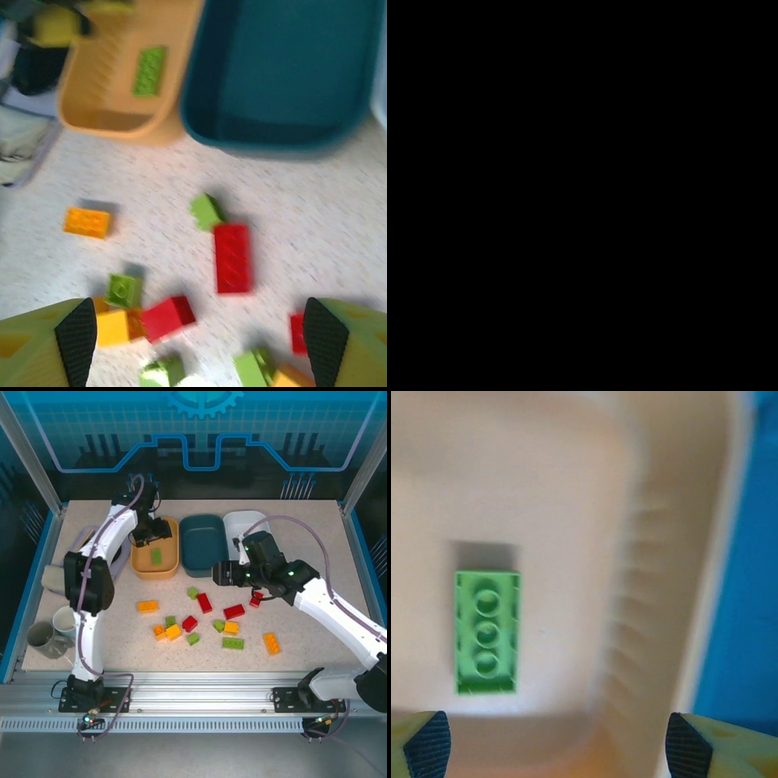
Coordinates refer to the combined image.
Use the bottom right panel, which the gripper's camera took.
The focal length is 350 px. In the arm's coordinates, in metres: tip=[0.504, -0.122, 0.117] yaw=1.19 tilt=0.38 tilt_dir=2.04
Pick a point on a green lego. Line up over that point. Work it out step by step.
Green lego: at (487, 633)
Where the gripper would land: (514, 638)
Gap right in the picture ≈ -0.014 m
Gap up in the picture ≈ 0.003 m
Picture right, in the arm's axes = (cos(yaw), sin(yaw)) = (cos(1.19), sin(1.19)) = (0.372, 0.928)
Picture up, in the arm's axes = (-sin(yaw), cos(yaw)) = (-0.928, 0.372)
Move = gap right × picture right + gap up × picture up = -0.014 × (0.372, 0.928) + 0.003 × (-0.928, 0.372) = (-0.008, -0.012) m
New position = tip + move = (0.504, -0.122) + (-0.008, -0.012) = (0.496, -0.134) m
Length of the move = √((-0.008)² + (-0.012)²) = 0.014 m
Lined up before moving (within 0.02 m)? 0.014 < 0.02, so yes
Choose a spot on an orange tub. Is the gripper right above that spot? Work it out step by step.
Orange tub: at (659, 568)
Where the gripper would land: (514, 638)
Gap right in the picture ≈ 0.062 m
Gap up in the picture ≈ 0.037 m
Picture right, in the arm's axes = (cos(yaw), sin(yaw)) = (cos(1.19), sin(1.19)) = (0.372, 0.928)
Picture up, in the arm's axes = (-sin(yaw), cos(yaw)) = (-0.928, 0.372)
Move = gap right × picture right + gap up × picture up = 0.062 × (0.372, 0.928) + 0.037 × (-0.928, 0.372) = (-0.011, 0.071) m
New position = tip + move = (0.504, -0.122) + (-0.011, 0.071) = (0.493, -0.051) m
Length of the move = √((-0.011)² + 0.071²) = 0.072 m
Lined up (within 0.02 m)? 0.072 ≥ 0.02, so no
